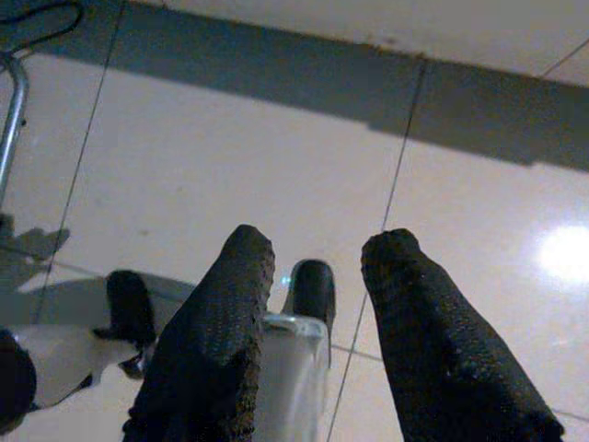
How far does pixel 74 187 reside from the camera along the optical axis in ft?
2.24

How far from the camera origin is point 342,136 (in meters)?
0.62

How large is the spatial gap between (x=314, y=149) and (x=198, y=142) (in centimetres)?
20.4

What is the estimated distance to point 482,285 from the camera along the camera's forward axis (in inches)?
23.10

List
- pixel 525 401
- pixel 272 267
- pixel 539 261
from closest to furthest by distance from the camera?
1. pixel 525 401
2. pixel 272 267
3. pixel 539 261

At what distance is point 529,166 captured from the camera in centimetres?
58.5

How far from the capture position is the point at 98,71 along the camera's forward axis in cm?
67.7

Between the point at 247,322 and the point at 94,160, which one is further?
the point at 94,160

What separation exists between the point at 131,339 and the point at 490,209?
0.61 meters

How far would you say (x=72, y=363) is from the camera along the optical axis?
1.439 ft

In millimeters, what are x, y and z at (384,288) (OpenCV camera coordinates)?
(21, 17, 87)

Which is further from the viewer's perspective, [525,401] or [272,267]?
[272,267]

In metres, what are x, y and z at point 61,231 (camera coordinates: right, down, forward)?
(-0.429, 0.030, 0.683)

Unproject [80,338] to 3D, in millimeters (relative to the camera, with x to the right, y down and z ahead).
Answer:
(-270, 155, 467)

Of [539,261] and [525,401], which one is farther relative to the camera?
[539,261]

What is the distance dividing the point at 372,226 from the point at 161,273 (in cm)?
37.5

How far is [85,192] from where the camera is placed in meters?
0.68

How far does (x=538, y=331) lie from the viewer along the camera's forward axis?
1.878 ft

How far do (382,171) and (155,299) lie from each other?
451mm

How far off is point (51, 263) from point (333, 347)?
53.2cm

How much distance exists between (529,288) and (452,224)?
5.99 inches

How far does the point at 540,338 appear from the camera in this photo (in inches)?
22.49

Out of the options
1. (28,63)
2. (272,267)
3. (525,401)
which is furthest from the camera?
(28,63)
